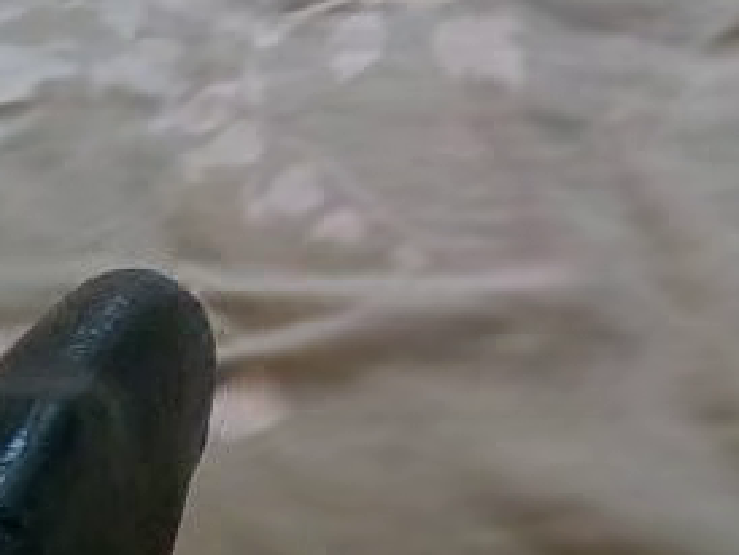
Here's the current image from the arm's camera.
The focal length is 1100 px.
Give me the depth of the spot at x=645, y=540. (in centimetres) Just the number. 25.9
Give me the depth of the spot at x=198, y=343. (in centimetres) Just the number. 10.7
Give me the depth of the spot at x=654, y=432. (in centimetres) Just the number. 27.3
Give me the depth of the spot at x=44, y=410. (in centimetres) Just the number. 7.5
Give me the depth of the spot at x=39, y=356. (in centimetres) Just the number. 8.5
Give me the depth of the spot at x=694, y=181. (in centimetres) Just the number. 32.0
